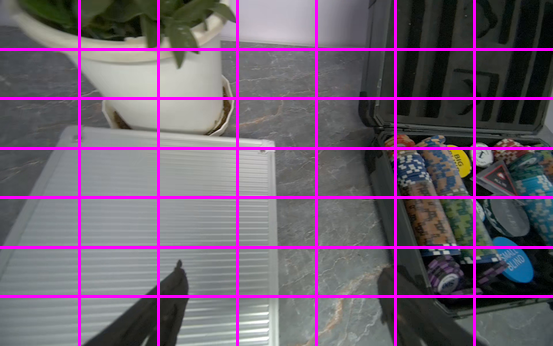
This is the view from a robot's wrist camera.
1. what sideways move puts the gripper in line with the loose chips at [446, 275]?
Right: 18.1 cm
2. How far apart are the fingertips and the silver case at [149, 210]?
13.6 cm
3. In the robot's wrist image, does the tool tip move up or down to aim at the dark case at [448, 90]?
Up
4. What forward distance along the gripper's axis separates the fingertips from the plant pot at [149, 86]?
12.5 cm
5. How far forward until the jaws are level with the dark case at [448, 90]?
25.0 cm
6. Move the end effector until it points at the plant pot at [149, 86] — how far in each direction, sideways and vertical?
Left: 11.6 cm, then up: 7.2 cm
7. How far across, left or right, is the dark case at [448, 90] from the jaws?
Right: 25.8 cm
